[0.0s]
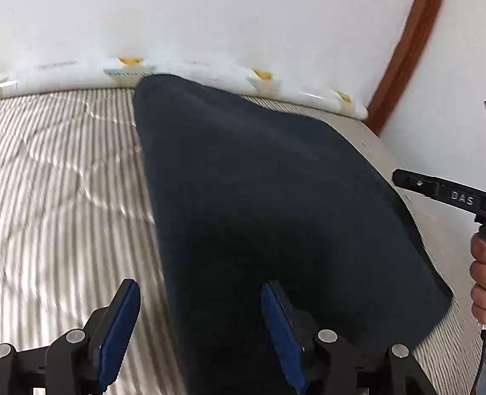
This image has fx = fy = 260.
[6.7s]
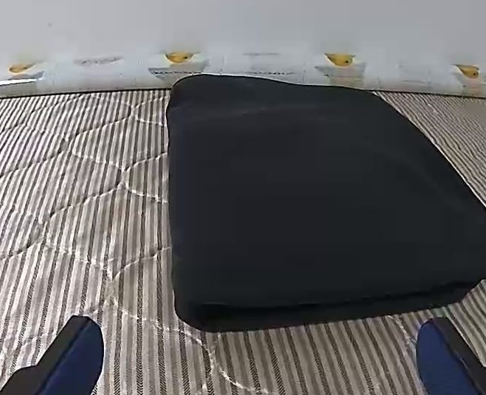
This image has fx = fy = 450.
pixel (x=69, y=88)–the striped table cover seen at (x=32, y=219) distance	10.9 inches
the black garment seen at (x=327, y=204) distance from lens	14.0 inches
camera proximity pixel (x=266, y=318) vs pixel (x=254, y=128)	pixel (x=266, y=318)
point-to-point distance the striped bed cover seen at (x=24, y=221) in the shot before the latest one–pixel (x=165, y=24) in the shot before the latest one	14.6 inches
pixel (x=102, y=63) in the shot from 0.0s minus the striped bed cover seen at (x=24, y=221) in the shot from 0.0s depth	6.4 inches
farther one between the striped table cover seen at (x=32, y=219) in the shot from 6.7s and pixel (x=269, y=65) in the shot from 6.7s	pixel (x=269, y=65) in the shot from 6.7s
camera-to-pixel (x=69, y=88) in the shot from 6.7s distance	24.4 inches
